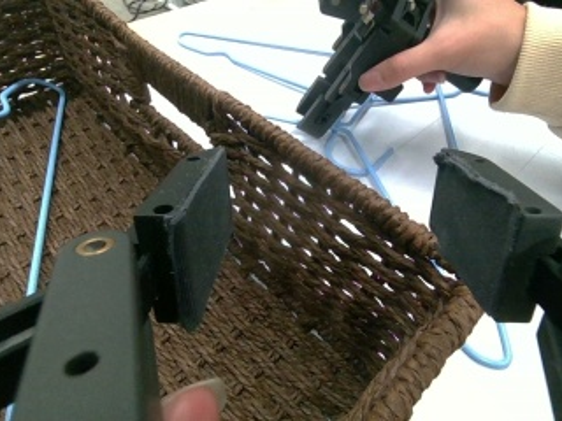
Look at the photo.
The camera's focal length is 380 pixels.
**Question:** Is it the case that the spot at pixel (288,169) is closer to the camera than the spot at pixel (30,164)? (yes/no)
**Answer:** yes

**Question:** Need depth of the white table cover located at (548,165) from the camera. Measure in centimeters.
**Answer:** 33.4cm

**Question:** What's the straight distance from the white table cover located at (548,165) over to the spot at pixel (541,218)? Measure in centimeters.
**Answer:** 32.9cm

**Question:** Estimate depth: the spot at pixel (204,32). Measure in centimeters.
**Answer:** 46.1cm

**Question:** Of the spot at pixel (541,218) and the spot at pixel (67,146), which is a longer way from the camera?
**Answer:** the spot at pixel (67,146)

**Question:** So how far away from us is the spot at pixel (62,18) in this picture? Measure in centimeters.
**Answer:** 29.7cm

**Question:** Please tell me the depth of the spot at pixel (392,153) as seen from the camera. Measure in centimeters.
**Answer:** 33.5cm

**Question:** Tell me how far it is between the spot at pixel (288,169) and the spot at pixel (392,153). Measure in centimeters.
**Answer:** 19.2cm

